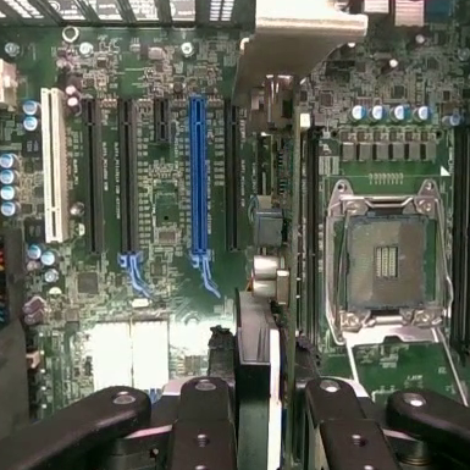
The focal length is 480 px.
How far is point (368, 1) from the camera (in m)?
0.262
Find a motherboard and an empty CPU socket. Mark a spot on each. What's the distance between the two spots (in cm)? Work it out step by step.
Motherboard: pixel (151, 304), depth: about 28.8 cm
Empty CPU socket: pixel (383, 255), depth: about 29.9 cm
Offset across the image: about 14.5 cm
Depth offset = 29.9 - 28.8 = 1.1 cm
Total distance = sqrt(offset across the image^2 + depth offset^2) = sqrt(14.5^2 + 1.1^2) = 14.5 cm
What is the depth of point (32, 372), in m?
0.285
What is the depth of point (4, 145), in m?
0.277
